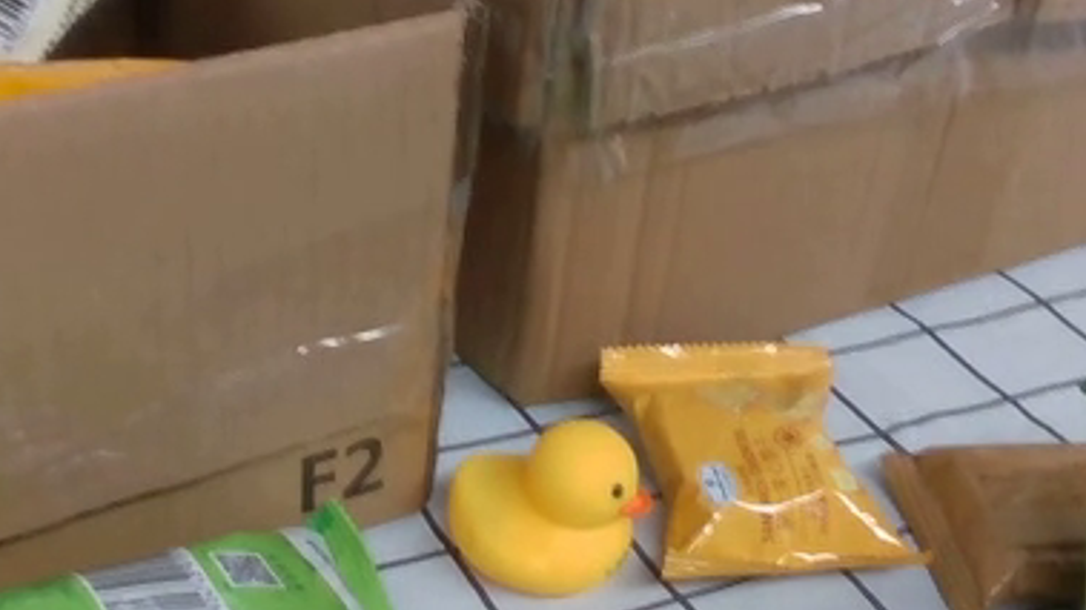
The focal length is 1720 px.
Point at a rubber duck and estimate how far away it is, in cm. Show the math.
Location: (540, 522)
Edge pixels: (461, 549), (638, 482)
Span in the image = √((638 - 461)² + (549 - 482)²) = 189 px
Actual span ≈ 5.0 cm
Distance = focal length · actual span / span in the image = 1720 · 5.0 / 189 = 45.5 cm
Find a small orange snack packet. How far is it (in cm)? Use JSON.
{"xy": [763, 496], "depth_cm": 46.9}
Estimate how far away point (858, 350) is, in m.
0.56
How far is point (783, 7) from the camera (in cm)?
46.1
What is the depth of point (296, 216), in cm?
39.2
